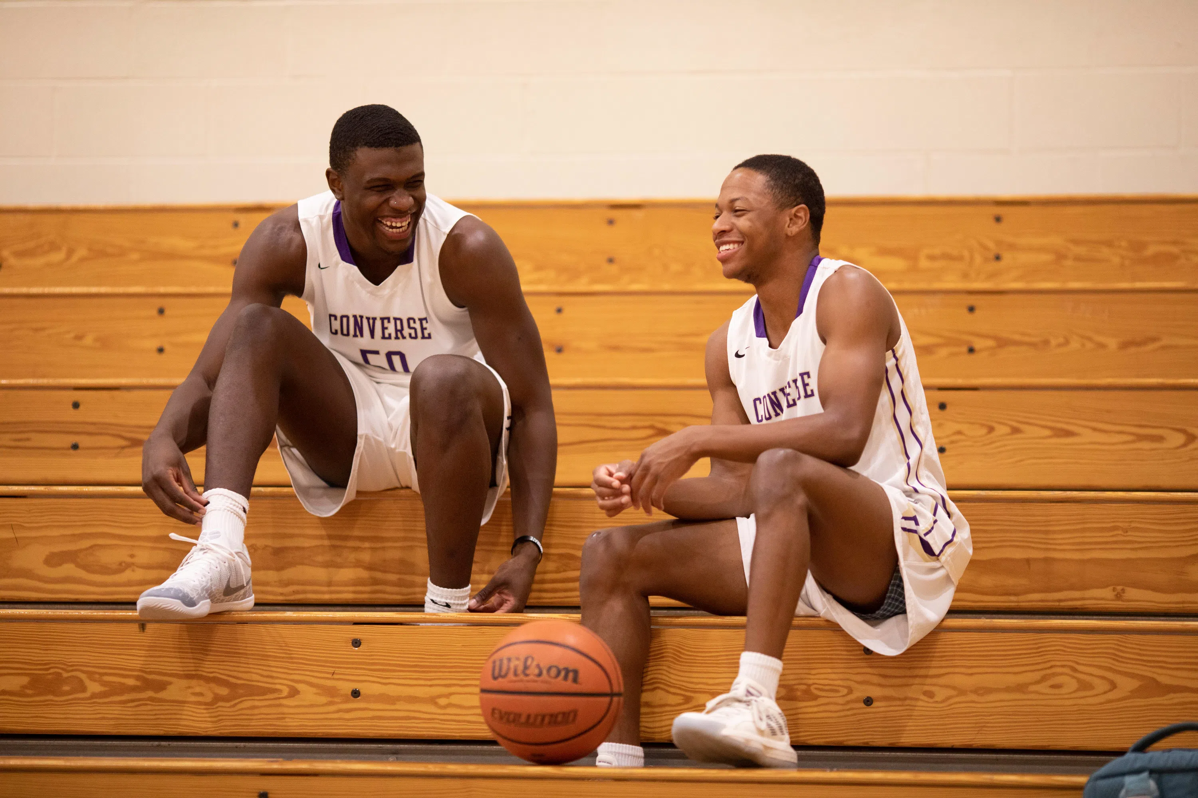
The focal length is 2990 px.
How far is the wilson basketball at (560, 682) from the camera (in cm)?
539.4
